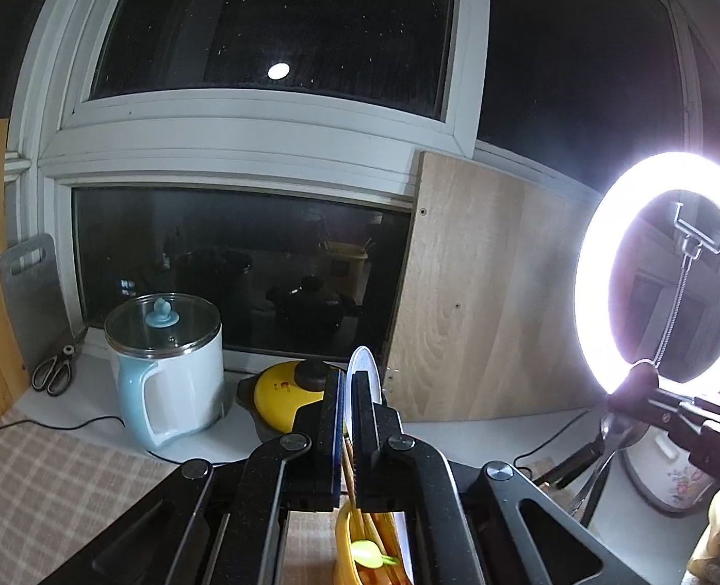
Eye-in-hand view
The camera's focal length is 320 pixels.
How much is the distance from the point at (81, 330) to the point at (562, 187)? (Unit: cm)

about 100.1 cm

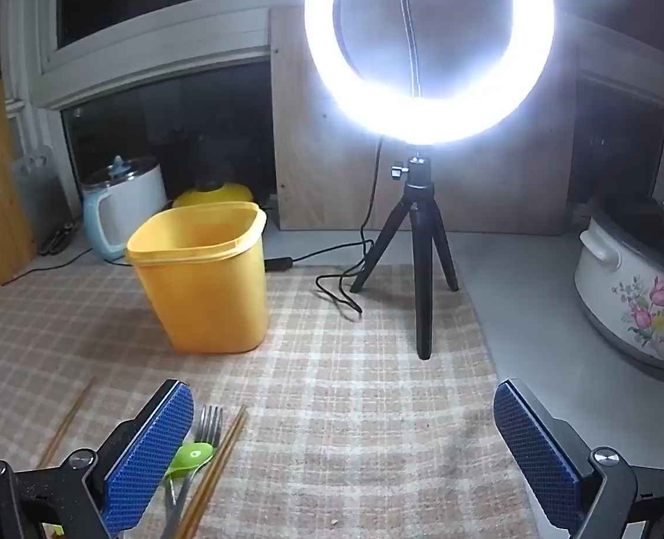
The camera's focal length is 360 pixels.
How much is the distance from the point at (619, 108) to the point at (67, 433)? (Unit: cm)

about 109.4 cm

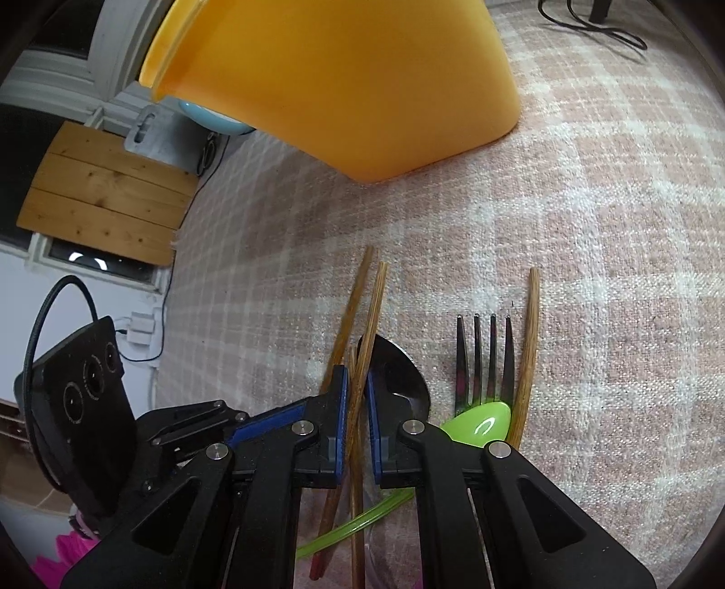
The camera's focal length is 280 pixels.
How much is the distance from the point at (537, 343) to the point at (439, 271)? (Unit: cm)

about 5.5 cm

